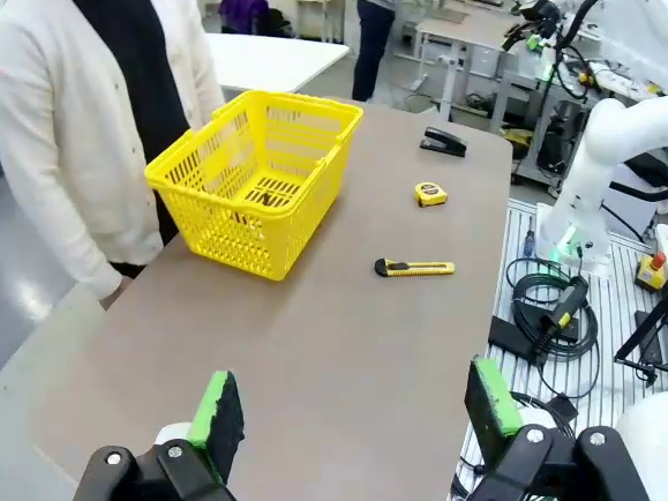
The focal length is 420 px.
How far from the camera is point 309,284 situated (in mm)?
700

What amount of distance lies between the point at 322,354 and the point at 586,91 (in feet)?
7.259

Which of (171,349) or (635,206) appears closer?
(171,349)

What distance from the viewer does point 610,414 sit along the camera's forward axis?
0.660 metres

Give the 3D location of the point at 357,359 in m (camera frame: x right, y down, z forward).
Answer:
(0.034, 0.161, 0.601)

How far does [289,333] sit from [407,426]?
228mm

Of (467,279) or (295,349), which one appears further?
(467,279)

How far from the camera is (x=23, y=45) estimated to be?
0.398m

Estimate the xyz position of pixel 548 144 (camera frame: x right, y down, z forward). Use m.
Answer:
(1.399, -0.687, 2.418)

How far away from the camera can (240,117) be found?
0.792 metres

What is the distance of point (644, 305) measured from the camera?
33.69 inches

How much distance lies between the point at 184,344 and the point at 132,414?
0.456 ft

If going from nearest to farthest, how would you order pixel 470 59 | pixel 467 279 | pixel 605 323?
pixel 467 279 → pixel 605 323 → pixel 470 59

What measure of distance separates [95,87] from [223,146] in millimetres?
288

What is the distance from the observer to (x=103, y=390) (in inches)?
21.05

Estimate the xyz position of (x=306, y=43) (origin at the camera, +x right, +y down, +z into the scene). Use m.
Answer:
(-0.123, -0.904, 1.670)

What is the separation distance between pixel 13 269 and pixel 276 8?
11.798ft

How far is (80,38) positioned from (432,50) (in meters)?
4.154

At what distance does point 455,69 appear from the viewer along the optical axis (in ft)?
7.224

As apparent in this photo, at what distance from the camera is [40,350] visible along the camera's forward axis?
4.950ft

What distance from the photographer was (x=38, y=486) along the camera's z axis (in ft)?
3.541

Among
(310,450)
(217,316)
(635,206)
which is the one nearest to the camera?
(310,450)

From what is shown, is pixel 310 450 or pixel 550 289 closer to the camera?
pixel 310 450
